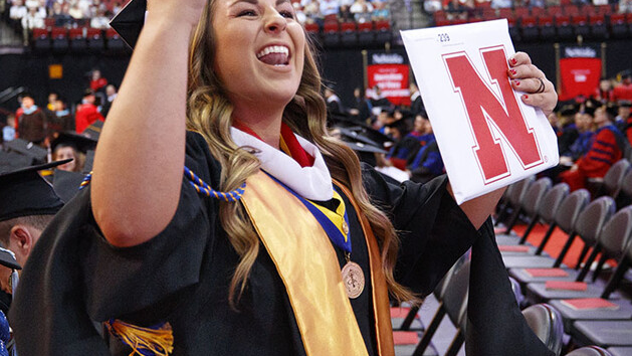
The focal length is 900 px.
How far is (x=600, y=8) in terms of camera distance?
19.2 m

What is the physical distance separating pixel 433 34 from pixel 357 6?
62.9 feet

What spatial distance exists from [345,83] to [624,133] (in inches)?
322

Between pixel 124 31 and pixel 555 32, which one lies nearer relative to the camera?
pixel 124 31

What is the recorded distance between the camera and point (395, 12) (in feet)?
68.8

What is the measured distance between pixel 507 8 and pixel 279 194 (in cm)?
1903

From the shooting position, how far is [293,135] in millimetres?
1536

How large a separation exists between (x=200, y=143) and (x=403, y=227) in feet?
1.53

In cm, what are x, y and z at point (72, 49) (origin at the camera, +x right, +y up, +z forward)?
(-491, 260, 1896)

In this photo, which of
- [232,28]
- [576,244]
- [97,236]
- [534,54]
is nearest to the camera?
[97,236]

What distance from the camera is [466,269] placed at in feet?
12.6

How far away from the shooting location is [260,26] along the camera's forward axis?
4.66 feet

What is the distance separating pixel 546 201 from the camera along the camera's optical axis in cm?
684

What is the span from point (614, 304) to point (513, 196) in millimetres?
3909

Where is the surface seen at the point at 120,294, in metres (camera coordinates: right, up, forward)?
(-0.23, -0.14, 1.08)

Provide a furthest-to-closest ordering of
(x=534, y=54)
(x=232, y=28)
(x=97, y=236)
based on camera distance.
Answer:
(x=534, y=54), (x=232, y=28), (x=97, y=236)

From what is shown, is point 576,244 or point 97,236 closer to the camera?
point 97,236

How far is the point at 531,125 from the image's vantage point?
158cm

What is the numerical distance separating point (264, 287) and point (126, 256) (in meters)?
0.25

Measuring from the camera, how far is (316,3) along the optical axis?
2068 cm

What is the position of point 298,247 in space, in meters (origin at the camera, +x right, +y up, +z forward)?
(-0.02, -0.10, 1.30)

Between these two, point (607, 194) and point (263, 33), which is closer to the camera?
point (263, 33)

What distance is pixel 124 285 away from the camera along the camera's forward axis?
108 cm
